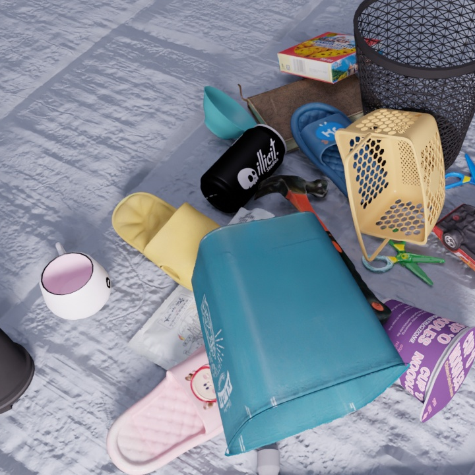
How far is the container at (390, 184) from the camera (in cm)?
87.1
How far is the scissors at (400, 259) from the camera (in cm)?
91.2
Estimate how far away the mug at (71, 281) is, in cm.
86.4
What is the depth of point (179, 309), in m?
0.84
